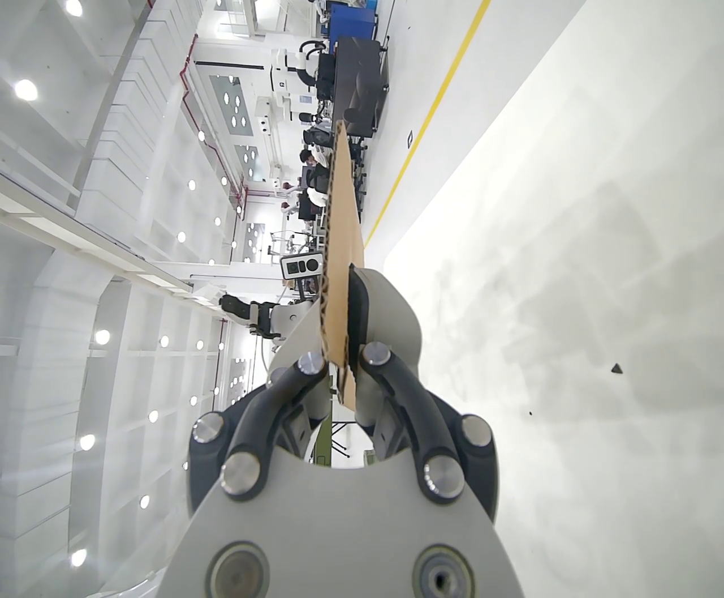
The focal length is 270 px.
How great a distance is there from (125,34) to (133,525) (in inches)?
296.79

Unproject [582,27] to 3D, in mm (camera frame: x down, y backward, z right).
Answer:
(-217, -198, 183)

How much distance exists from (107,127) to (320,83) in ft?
11.178

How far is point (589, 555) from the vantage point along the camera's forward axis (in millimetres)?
179

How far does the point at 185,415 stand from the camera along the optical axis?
508.8cm

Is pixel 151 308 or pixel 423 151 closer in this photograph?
pixel 423 151

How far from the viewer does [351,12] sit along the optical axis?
2.768 m

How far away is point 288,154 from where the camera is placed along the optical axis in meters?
6.014

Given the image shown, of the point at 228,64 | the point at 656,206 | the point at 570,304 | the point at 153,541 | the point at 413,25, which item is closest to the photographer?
the point at 656,206

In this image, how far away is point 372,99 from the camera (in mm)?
2609

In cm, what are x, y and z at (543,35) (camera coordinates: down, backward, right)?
(-98.5, -95.8, 70.6)

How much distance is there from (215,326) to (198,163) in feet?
12.036

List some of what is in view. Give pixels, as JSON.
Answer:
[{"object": "carton", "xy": [340, 243]}]

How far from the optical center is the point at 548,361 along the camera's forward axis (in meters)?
0.237

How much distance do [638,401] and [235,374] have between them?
23.074 feet

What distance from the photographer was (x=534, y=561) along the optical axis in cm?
23.0

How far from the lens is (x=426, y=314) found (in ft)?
1.614

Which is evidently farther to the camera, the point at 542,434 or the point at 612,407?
the point at 542,434
